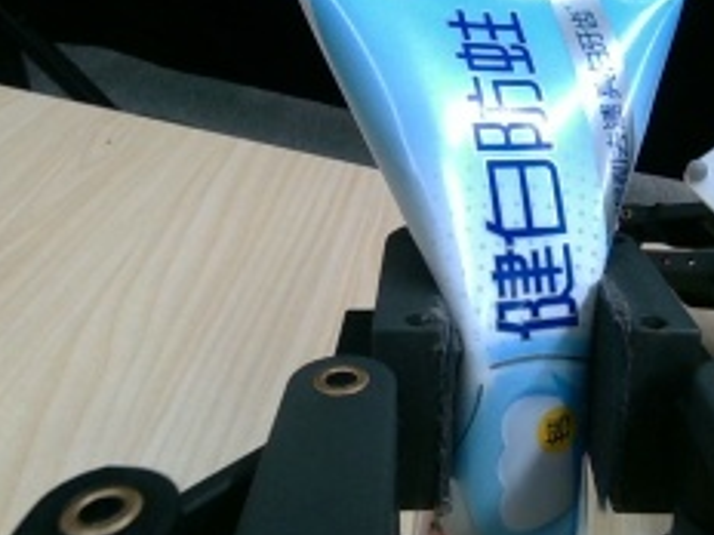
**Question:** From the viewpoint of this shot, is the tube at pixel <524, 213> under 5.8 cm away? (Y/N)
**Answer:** N

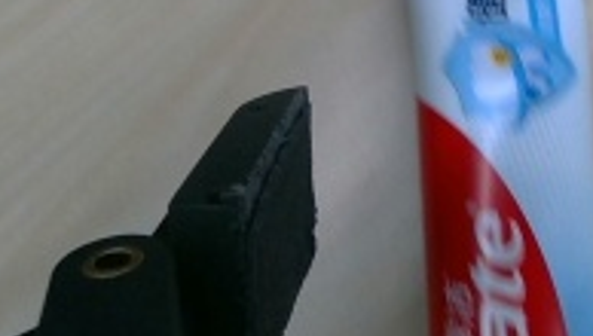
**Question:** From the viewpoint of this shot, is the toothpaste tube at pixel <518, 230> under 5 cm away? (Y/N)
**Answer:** N

